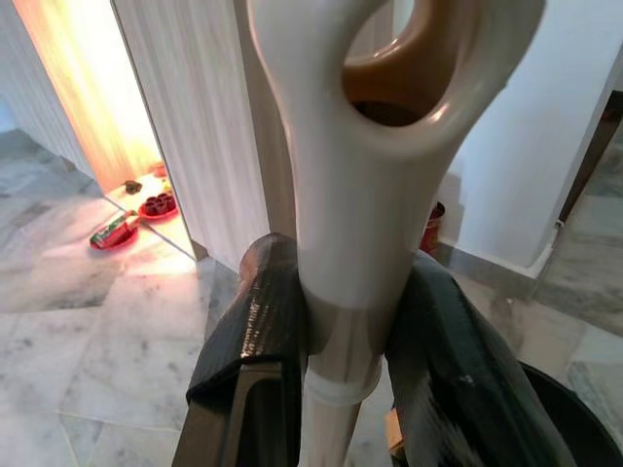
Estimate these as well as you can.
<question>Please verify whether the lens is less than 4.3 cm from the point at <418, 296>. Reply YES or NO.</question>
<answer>NO</answer>
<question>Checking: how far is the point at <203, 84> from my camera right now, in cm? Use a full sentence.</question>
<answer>In camera coordinates, the point at <203, 84> has a depth of 78.1 cm.</answer>
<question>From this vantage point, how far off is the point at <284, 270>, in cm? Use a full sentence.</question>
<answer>The depth at the point at <284, 270> is 7.8 cm.</answer>
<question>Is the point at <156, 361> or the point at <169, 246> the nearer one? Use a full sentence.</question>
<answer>Between the point at <169, 246> and the point at <156, 361>, the nearer to the camera turns out to be the point at <156, 361>.</answer>
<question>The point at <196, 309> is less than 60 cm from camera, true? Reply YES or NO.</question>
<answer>NO</answer>
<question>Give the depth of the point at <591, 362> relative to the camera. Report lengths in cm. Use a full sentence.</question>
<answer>The depth at the point at <591, 362> is 92.8 cm.</answer>
